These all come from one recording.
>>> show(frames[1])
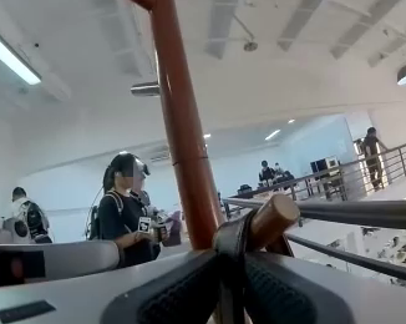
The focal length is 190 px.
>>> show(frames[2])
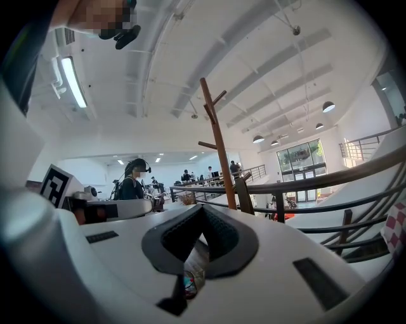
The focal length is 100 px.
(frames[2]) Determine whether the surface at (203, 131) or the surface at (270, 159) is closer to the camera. The surface at (203, 131)
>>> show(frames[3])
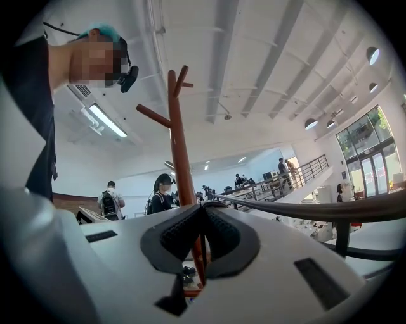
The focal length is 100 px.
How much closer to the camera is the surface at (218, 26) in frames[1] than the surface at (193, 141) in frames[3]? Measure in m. 0.75 meters
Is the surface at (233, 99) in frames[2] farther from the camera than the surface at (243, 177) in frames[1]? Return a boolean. False
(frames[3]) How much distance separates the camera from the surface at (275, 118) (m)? About 3.93 meters
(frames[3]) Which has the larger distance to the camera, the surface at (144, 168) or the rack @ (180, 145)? The surface at (144, 168)
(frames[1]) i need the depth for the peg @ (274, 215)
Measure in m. About 0.10 meters
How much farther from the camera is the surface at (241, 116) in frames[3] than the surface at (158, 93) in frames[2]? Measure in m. 1.34 meters
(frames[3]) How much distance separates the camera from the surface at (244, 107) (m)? About 3.36 meters
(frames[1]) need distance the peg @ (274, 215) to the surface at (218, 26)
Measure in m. About 3.50 meters
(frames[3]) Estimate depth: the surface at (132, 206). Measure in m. About 3.57 meters
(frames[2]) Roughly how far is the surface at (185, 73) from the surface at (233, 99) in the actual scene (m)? About 1.99 meters
